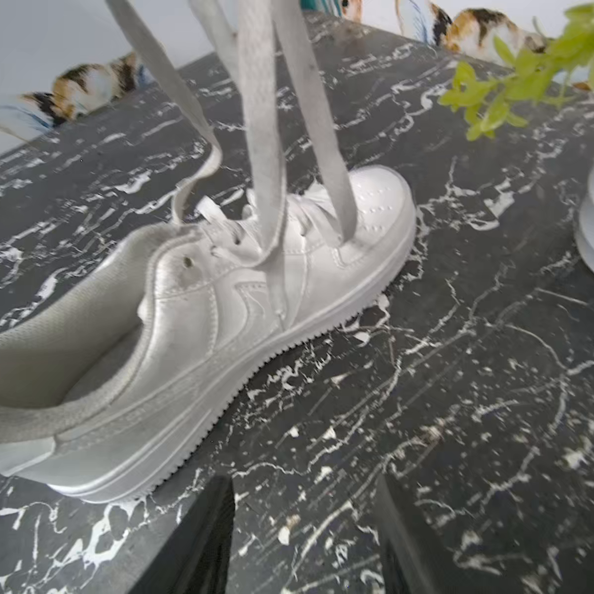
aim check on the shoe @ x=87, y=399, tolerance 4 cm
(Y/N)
N
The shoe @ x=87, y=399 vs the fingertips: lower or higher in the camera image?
higher
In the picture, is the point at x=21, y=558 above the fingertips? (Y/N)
N
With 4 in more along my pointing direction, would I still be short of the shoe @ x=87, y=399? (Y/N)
N
